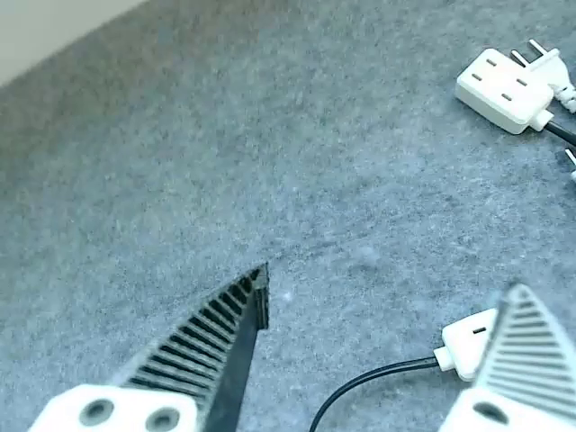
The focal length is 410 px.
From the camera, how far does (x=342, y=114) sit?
29.6cm

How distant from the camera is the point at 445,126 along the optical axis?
0.271m

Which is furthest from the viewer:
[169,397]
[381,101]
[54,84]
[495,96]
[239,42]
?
[54,84]

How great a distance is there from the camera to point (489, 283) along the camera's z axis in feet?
0.784

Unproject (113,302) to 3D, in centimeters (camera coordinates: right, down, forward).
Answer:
(-13.4, 6.7, 31.3)

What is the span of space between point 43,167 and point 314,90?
25.5 cm

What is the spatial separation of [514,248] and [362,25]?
0.193 meters

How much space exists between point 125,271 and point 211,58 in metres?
0.188

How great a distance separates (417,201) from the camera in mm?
264

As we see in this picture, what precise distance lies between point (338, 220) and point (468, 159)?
0.298 feet

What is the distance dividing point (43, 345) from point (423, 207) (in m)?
0.306

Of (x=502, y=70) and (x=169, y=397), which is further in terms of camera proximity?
(x=502, y=70)

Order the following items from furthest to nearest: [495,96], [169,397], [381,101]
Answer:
1. [381,101]
2. [495,96]
3. [169,397]

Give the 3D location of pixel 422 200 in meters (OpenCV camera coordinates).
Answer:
(0.086, -0.010, 0.263)

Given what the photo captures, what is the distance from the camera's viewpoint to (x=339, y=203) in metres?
0.279

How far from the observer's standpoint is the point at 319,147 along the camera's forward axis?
0.295 metres

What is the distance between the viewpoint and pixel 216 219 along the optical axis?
30.4cm

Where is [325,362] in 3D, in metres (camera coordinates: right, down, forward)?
(0.023, 0.091, 0.254)

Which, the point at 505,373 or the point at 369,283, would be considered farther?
the point at 369,283

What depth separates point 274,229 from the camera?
288 millimetres

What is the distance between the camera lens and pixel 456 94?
27.1 centimetres

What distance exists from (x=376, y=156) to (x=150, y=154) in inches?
7.28
